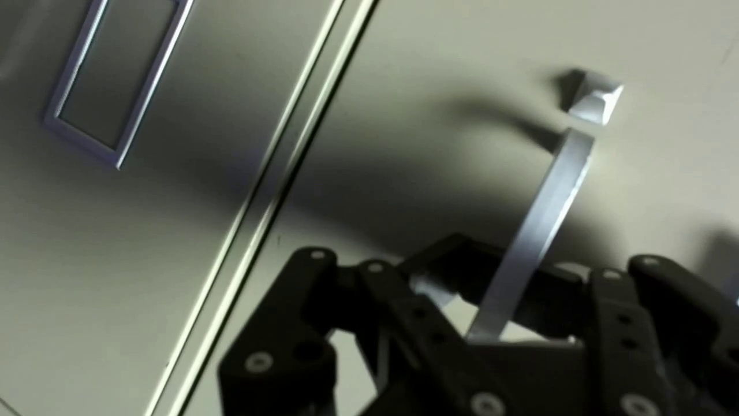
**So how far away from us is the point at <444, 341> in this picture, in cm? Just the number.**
8.4

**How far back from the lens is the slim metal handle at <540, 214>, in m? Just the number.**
0.126

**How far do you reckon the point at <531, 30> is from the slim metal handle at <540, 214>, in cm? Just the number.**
8.2

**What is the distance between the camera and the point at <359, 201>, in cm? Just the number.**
18.2

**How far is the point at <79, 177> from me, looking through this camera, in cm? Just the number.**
22.3

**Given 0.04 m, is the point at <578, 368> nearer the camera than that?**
Nope

